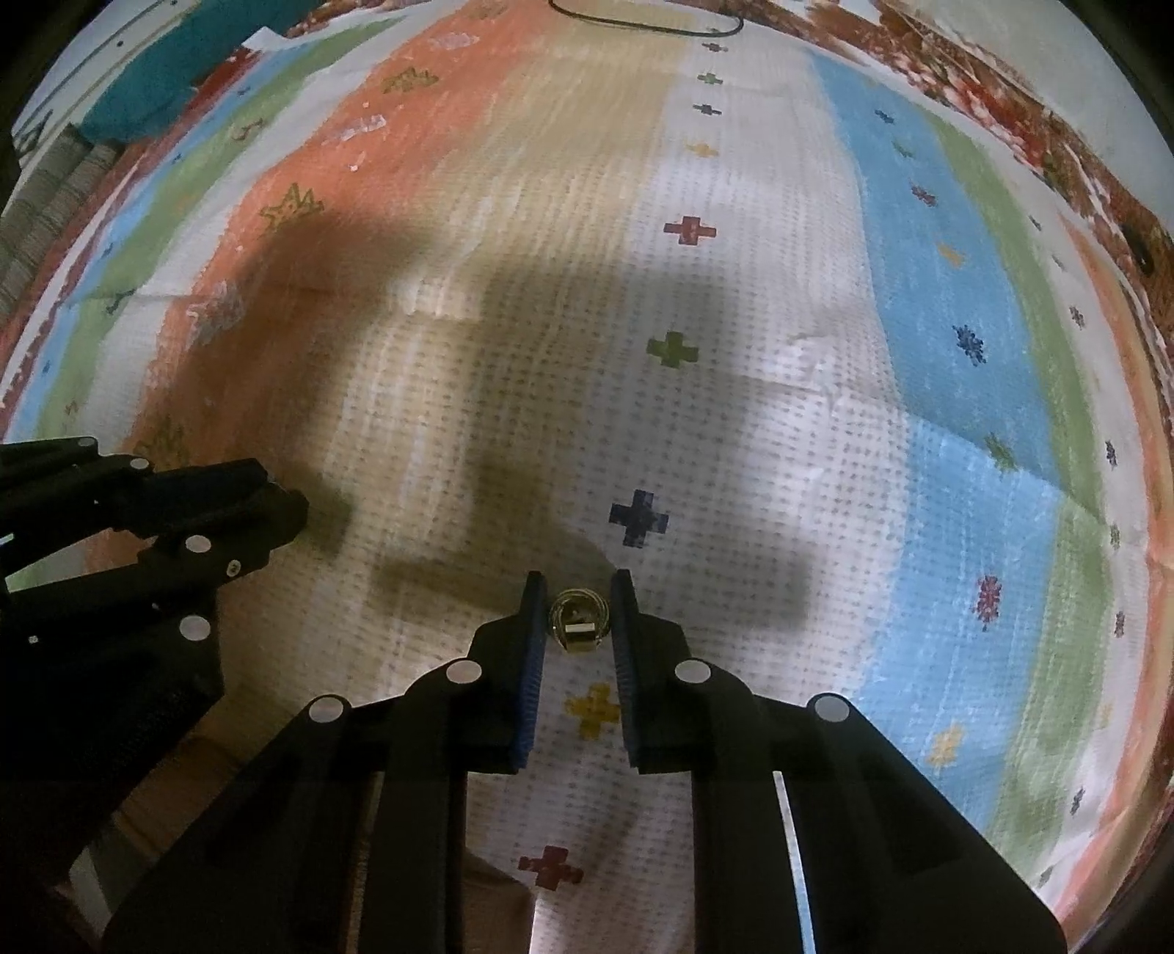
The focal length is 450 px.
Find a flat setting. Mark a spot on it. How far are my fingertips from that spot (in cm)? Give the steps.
Where the fingertips would meet: pixel (589, 605), depth ≈ 12.9 cm
Flat setting: pixel (579, 624), depth ≈ 11.7 cm
Ahead = object depth − fingertip depth = 11.7 − 12.9 = -1.2 cm
Right of the fingertips ≈ -0.3 cm
Down from the fingertips ≈ 0.2 cm
Straight-line distance = √(ahead² + right² + down²) = √((-1.2)² + (-0.3)² + 0.2²) = 1.3 cm
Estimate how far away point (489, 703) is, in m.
0.073
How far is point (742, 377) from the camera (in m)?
0.134
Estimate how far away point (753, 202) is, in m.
0.157
